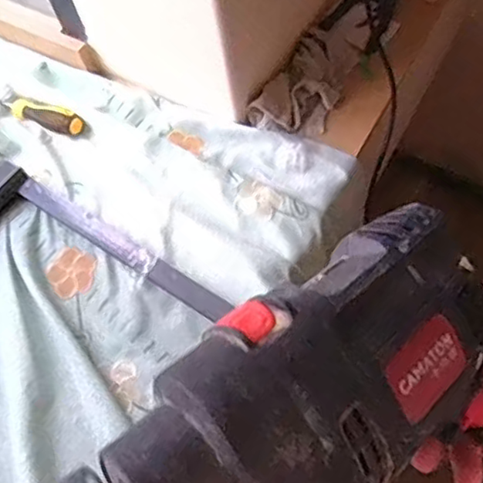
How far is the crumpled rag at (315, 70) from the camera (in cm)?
87.3
